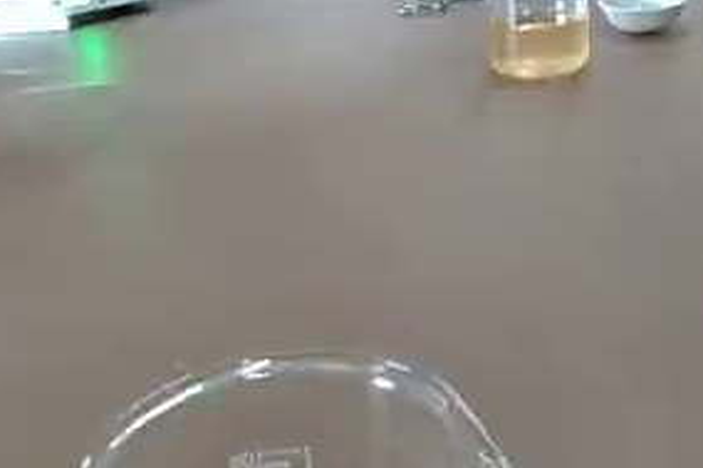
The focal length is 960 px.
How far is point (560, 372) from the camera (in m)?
0.300
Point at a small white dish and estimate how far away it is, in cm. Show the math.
Location: (647, 11)
Edge pixels: (605, 12), (681, 12)
Size in the image = 681 - 605 = 76 px
Real size ~ 5.8 cm
Distance from the camera = focal length * real size / size in the image = 960 * 5.8 / 76 = 73.3 cm
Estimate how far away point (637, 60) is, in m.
0.672
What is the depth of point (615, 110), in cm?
56.6
